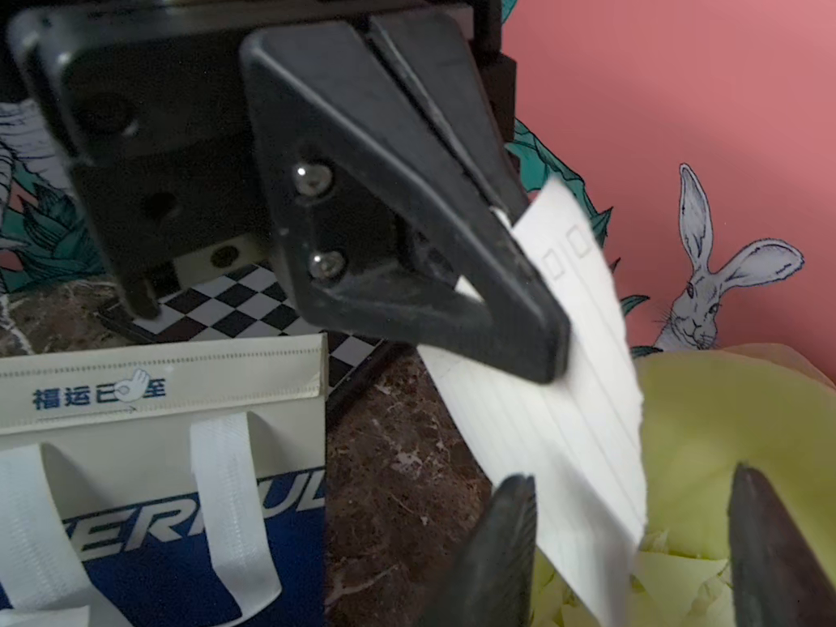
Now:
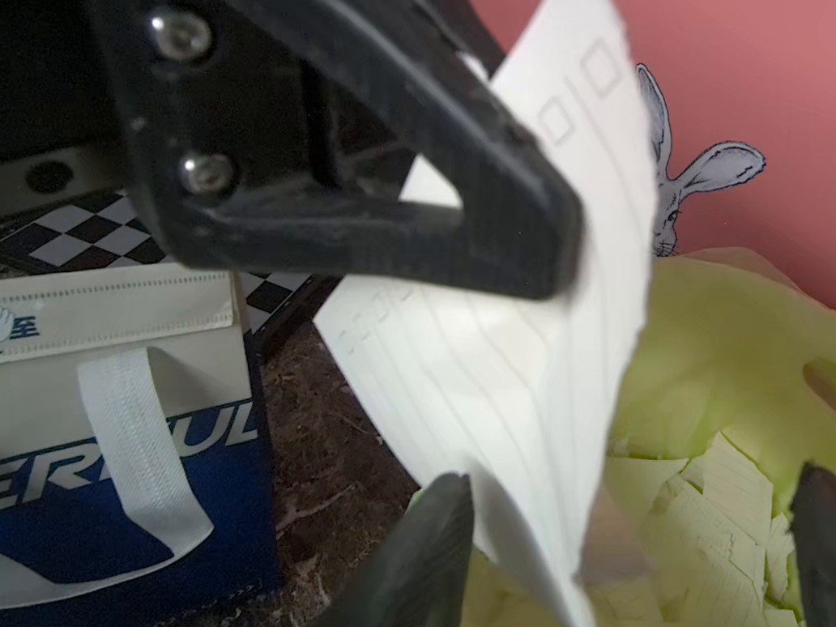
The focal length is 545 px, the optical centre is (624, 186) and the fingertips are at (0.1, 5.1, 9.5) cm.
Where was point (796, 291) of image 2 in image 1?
[832, 389]
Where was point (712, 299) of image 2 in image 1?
[747, 393]
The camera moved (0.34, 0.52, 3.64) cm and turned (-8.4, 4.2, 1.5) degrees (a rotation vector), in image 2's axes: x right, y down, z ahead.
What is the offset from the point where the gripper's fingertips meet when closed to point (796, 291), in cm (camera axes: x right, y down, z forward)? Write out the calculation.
In image 1: (832, 389)
Lens distortion: small, but non-square pixels can throw off triangulation
Depth ~ 33.5 cm
Right of the camera ~ 10.6 cm
Down from the camera ~ 6.0 cm
Offset = (right, down, depth) - fingertips = (10.6, 6.0, 33.5) - (0.1, 5.1, 9.5) = (10.5, 0.9, 24.0) cm
Between the fingers? no
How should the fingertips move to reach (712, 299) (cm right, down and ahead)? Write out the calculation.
In image 1: (747, 393)
Lens distortion: small
Corrected for the turn = (747, 393) rotated by (8.4, -4.2, -1.5) degrees = (705, 301)
Parallax in x = 705 - 712 = -7 px, too small to triangulate
Depth ~ 34.6 cm
Right of the camera ~ 5.6 cm
Down from the camera ~ 6.7 cm
Offset = (right, down, depth) - fingertips = (5.6, 6.7, 34.6) - (0.1, 5.1, 9.5) = (5.5, 1.6, 25.1) cm
Between the fingers? no
